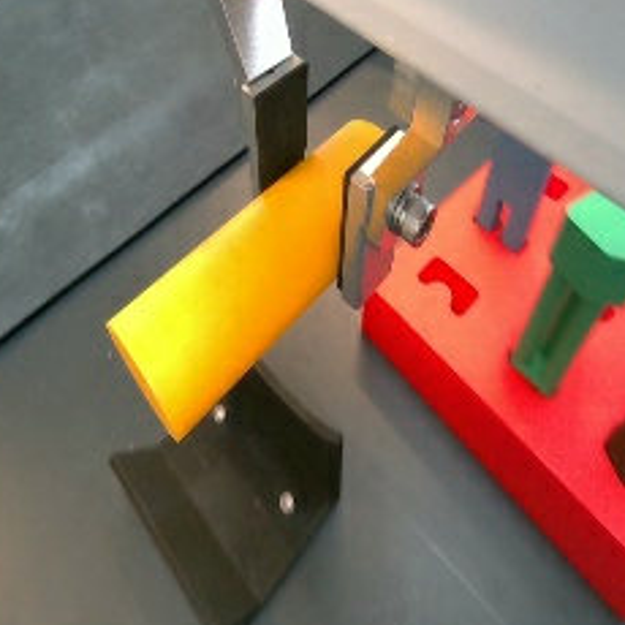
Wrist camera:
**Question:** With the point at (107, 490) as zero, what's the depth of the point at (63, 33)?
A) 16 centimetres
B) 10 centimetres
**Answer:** B)

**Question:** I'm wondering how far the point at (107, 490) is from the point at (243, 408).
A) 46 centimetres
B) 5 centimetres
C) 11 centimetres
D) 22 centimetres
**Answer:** C)

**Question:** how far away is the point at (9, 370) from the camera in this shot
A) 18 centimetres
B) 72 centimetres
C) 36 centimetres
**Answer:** C)

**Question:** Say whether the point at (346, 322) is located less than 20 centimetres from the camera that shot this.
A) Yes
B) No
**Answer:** B)

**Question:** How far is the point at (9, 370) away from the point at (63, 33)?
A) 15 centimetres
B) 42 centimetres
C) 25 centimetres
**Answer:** C)

